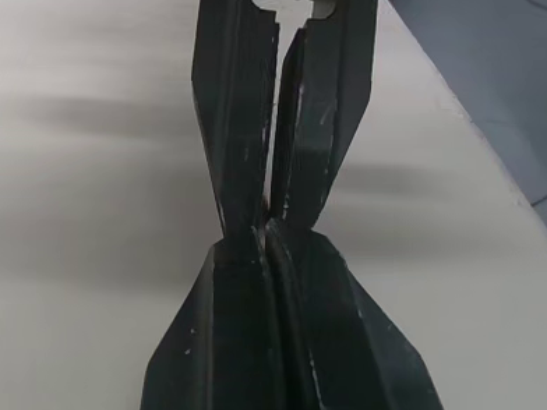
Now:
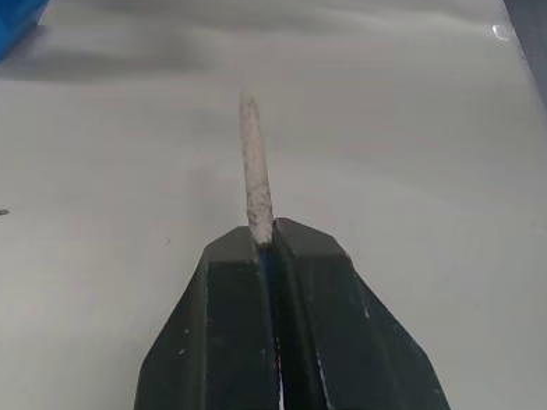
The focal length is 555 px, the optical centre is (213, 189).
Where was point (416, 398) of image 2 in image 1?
on the gripper
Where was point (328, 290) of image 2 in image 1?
on the gripper
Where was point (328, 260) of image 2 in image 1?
on the gripper
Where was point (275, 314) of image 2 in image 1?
on the gripper
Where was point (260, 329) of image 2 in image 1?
on the gripper
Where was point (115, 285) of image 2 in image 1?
out of view
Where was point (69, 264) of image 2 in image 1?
out of view
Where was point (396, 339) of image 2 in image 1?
on the gripper
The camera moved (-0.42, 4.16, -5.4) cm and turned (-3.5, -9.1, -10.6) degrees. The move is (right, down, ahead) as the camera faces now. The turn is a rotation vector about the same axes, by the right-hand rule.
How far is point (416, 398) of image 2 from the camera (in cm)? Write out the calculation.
In image 1: it moves with the camera, so can't triangulate
Depth ≈ 6.0 cm
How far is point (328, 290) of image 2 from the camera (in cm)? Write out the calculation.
In image 1: it moves with the camera, so can't triangulate
Depth ≈ 7.0 cm
